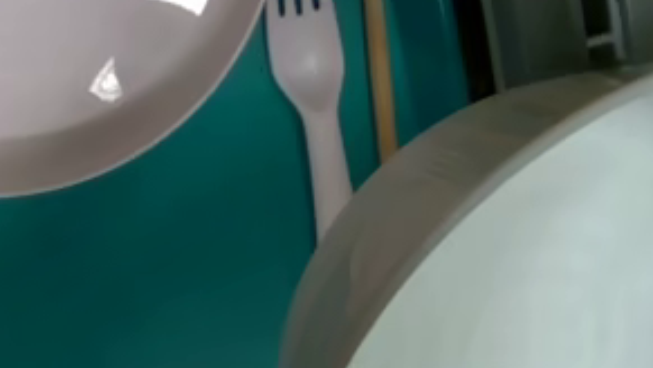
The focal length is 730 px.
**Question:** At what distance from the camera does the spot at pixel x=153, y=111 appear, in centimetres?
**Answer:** The camera is 23.6 cm from the spot at pixel x=153, y=111.

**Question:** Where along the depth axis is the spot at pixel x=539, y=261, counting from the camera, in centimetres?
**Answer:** It's roughly 12.6 cm from the lens.

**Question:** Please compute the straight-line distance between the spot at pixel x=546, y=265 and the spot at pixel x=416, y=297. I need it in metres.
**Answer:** The distance is about 0.023 m.

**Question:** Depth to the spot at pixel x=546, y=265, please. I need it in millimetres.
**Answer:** Roughly 127 mm.

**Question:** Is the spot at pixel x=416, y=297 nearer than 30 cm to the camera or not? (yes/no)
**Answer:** Yes.

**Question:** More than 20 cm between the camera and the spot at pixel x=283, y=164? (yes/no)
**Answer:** Yes.

